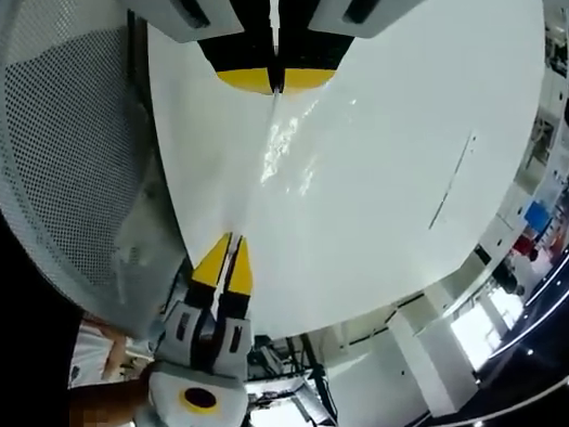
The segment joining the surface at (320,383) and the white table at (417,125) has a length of 36.7 inches.
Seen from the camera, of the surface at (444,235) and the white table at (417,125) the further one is the surface at (444,235).
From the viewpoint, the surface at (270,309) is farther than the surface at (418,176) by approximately 6.2 inches.
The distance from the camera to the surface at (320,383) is 28.9 inches.
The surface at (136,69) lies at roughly 6.9 inches from the camera.
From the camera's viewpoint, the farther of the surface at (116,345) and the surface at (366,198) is the surface at (116,345).
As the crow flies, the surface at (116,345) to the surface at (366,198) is 39.6 inches.
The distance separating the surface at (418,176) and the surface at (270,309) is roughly 18.4 inches.
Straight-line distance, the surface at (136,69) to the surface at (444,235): 33.9 inches.
